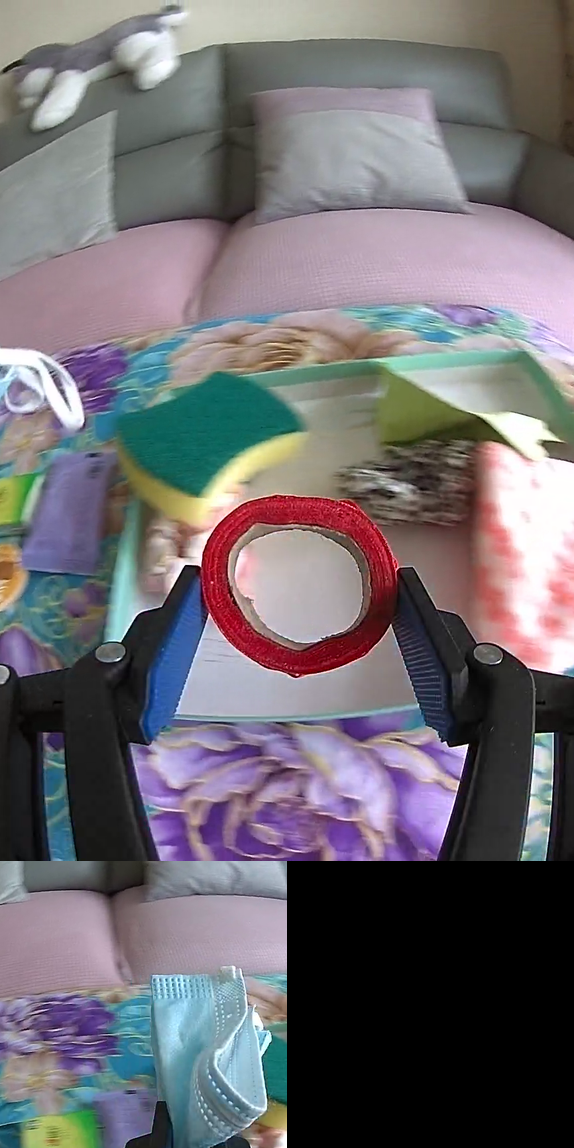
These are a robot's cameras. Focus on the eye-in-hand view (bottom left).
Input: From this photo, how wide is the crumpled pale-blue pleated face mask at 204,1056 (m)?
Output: 0.036 metres
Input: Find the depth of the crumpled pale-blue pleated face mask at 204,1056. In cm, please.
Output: 10.2 centimetres
